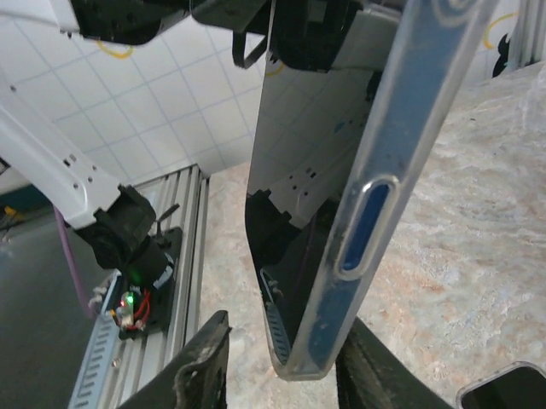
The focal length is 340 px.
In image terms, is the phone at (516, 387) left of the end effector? No
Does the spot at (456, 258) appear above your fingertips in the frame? Yes.
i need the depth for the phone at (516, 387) That's 262 mm.
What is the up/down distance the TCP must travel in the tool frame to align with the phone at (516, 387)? Offset is 172 mm down.
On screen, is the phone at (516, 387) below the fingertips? Yes.
